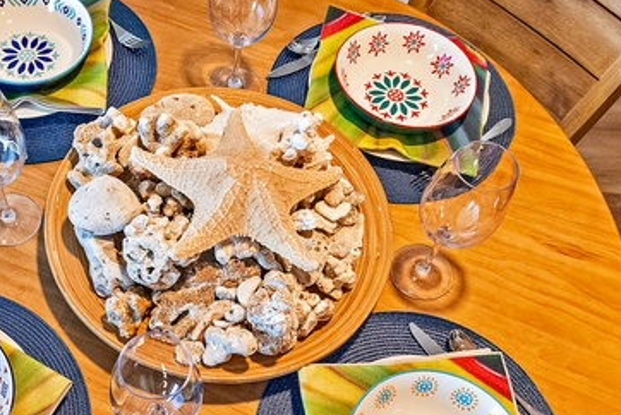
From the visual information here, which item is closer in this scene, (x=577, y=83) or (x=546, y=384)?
(x=546, y=384)

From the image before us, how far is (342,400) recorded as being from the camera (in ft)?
3.52

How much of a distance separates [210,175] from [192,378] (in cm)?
26

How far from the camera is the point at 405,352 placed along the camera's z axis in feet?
3.76

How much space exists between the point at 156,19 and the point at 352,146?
16.6 inches

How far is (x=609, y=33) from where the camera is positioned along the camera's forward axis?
1.63 metres

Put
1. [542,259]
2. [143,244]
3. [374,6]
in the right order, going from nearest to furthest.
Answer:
[143,244] → [542,259] → [374,6]

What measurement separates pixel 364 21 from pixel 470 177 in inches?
15.8

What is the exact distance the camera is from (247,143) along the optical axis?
113 cm

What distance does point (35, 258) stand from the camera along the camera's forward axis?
45.7 inches

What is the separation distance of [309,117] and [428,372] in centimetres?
41

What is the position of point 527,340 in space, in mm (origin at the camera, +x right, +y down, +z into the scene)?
(293, 186, 1191)

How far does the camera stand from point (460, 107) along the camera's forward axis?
1.40 meters

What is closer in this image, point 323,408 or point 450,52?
point 323,408

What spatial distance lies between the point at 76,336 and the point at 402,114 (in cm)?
63

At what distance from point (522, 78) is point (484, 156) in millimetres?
548

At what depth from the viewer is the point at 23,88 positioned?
4.30 ft

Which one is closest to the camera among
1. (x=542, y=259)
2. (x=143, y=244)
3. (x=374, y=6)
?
(x=143, y=244)

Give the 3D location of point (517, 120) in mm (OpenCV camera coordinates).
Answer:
(324, -132, 1445)

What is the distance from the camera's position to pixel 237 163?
1091 mm

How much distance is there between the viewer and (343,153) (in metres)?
1.32

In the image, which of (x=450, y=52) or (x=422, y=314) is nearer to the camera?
(x=422, y=314)

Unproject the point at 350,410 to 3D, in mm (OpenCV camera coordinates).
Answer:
(51, 260, 1066)
